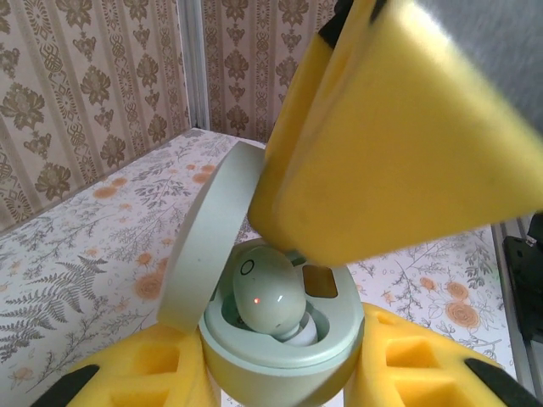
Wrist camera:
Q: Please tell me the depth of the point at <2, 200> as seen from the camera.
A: It's 20.8 inches away.
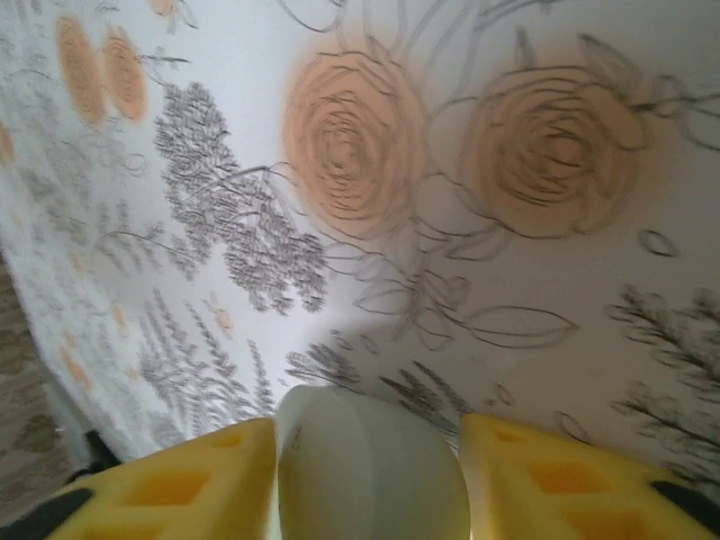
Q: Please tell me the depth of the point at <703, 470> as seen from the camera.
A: It's 2.6 inches away.
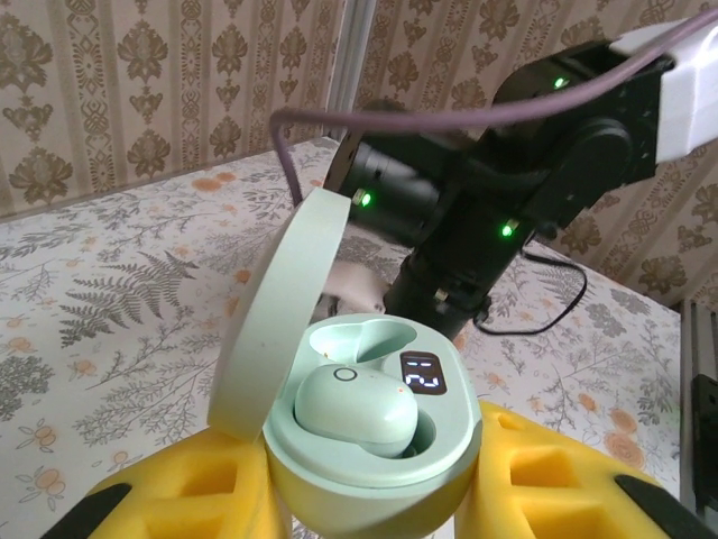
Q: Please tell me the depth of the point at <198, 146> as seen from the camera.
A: It's 27.3 inches away.
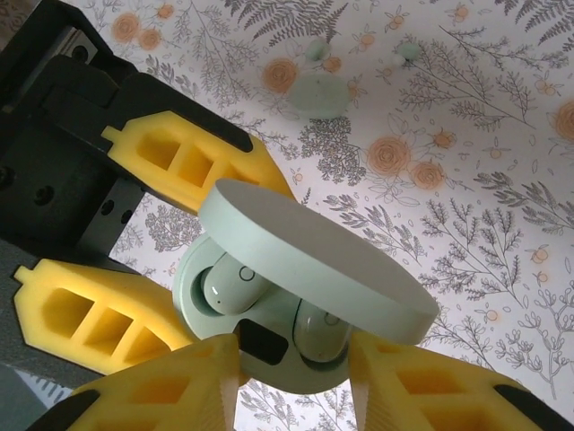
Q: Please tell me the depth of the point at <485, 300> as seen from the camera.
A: It's 12.3 inches away.
